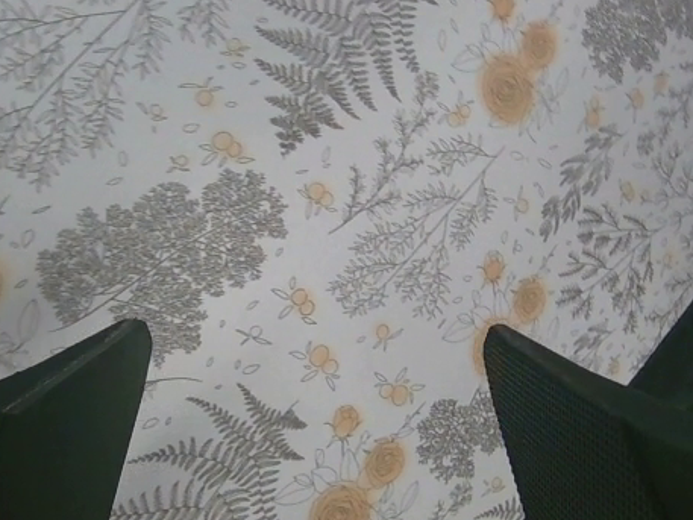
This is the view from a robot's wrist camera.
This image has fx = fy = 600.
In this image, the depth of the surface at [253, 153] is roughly 0.32 metres.
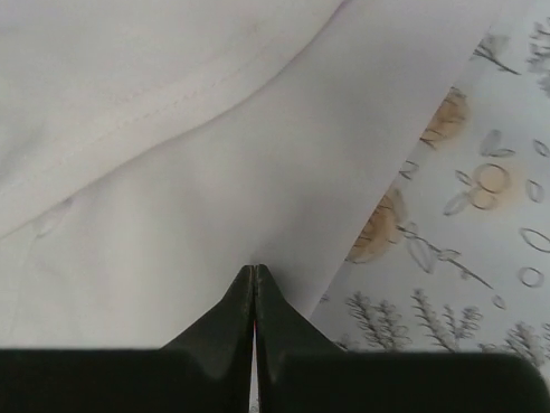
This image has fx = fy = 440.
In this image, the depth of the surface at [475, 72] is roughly 0.12 metres.
